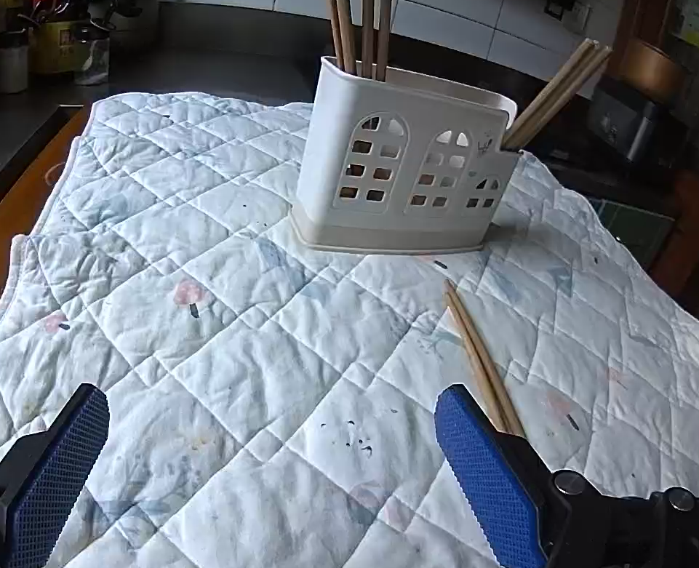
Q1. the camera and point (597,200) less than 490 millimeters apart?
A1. no

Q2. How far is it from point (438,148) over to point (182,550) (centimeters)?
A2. 30.8

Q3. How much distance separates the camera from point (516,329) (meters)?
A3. 0.345

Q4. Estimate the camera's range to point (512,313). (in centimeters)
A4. 36.0

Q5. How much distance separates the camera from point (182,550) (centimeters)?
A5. 15.9

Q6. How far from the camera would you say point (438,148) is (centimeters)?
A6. 32.8

